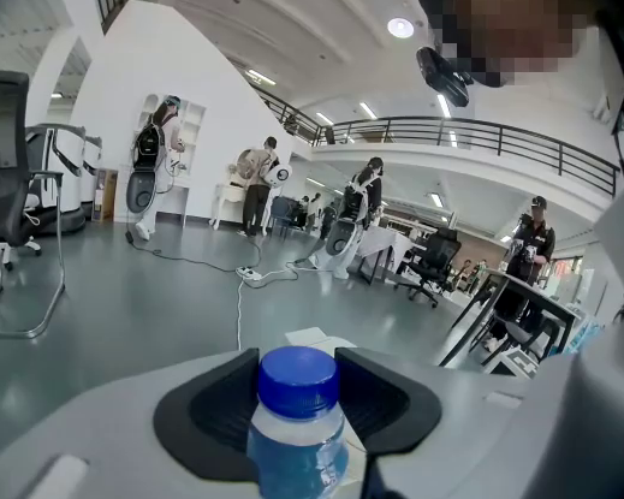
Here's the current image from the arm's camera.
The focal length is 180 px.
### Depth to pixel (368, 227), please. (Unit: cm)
219.1 cm

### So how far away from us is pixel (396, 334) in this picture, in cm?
127.5 cm

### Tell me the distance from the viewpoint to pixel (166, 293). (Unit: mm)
864 mm

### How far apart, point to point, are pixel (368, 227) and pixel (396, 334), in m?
1.301 m

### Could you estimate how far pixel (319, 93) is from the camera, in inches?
230.7 in

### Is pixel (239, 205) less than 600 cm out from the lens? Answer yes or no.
yes

